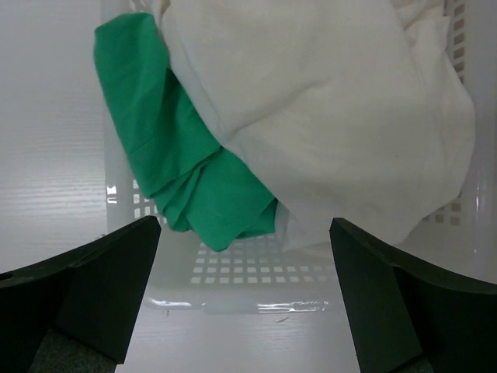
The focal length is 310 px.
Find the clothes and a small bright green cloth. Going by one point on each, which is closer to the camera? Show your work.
Clothes: at (326, 116), depth ~ 19.2 cm
Small bright green cloth: at (179, 163), depth ~ 21.6 cm
Comparison: 19.2 < 21.6
Answer: clothes
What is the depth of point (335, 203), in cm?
20.9
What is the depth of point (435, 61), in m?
0.20
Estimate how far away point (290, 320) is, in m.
0.31
